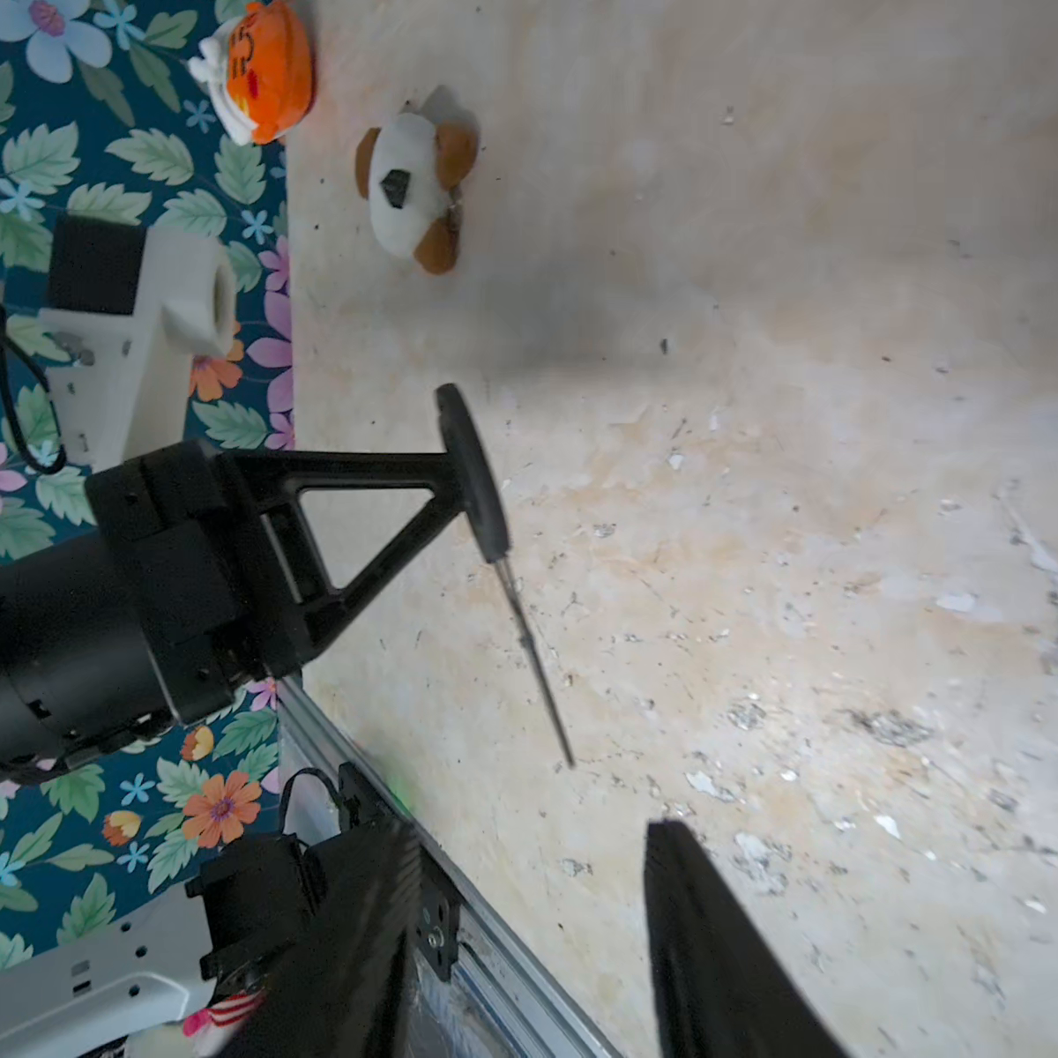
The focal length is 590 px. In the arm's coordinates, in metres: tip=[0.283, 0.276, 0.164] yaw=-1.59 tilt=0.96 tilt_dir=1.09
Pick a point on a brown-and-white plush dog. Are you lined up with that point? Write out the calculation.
Brown-and-white plush dog: at (416, 187)
Where the gripper would land, going straight down: (899, 661)
Offset right in the image ~ -0.242 m
Offset up in the image ~ 0.203 m
Image right, in the arm's axes = (cos(yaw), sin(yaw)) = (cos(-1.59), sin(-1.59)) = (-0.019, -1.000)
Image up, in the arm's axes = (-sin(yaw), cos(yaw)) = (1.000, -0.019)
Move = offset right * image right + offset up * image up = -0.242 * (-0.019, -1.000) + 0.203 * (1.000, -0.019) = (0.208, 0.238) m
Goal = tip + move = (0.283, 0.276) + (0.208, 0.238) = (0.491, 0.514) m
Length of the move = sqrt(0.208**2 + 0.238**2) = 0.316 m
Lined up (within 0.02 m)? 0.316 >= 0.02, so no
